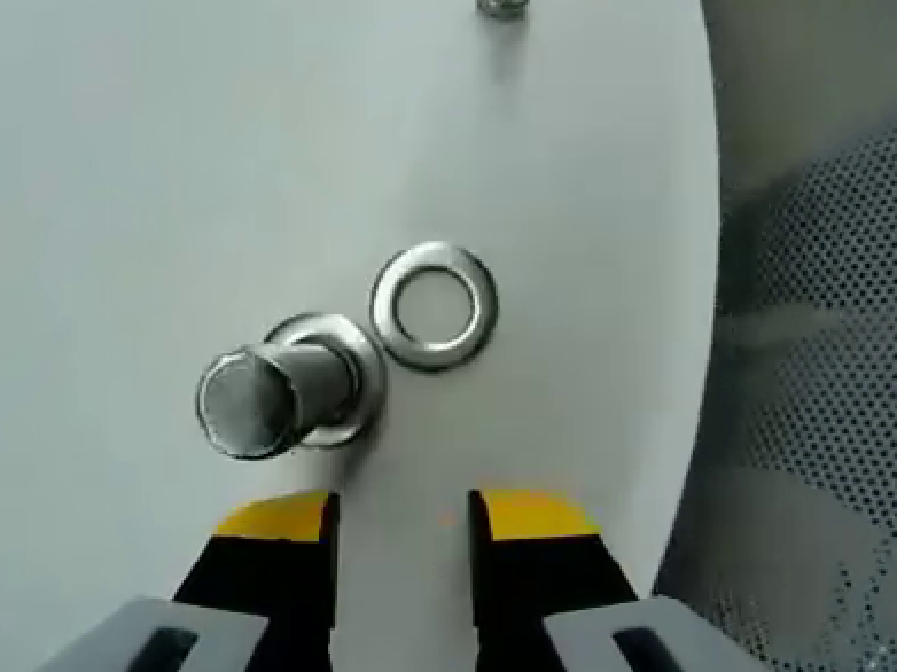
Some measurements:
Query: How far away from the viewer does the metal washer at (448, 258) sit? Answer in a sentence.
Result: The metal washer at (448, 258) is at a depth of 5.8 inches.
Query: the metal washer at (448, 258), width
Answer in a sentence.
Result: The true width of the metal washer at (448, 258) is 1.5 inches.
